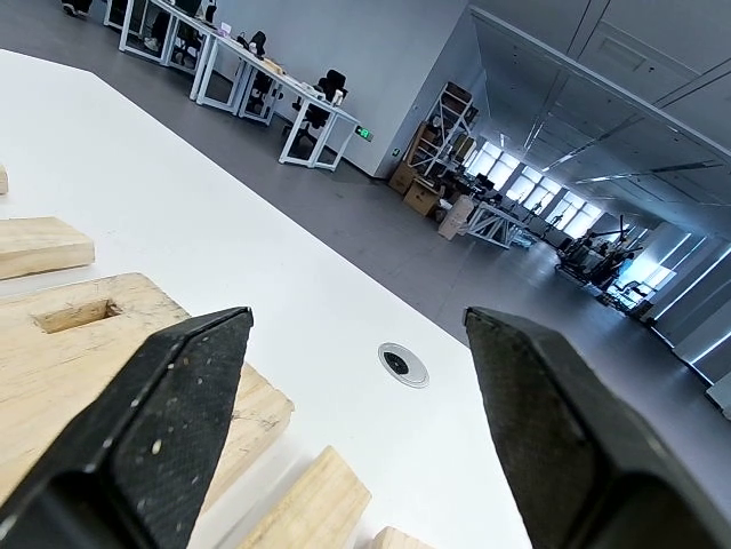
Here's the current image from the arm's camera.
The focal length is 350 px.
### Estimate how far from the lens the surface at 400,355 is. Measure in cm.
Around 35.0 cm.

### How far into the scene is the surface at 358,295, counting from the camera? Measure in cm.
Around 40.8 cm.

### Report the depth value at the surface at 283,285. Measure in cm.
Around 34.8 cm.

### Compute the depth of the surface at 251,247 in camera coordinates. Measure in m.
Around 0.375 m.

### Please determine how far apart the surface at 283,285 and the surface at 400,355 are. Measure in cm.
Around 13.7 cm.

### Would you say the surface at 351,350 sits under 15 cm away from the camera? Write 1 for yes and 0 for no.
0

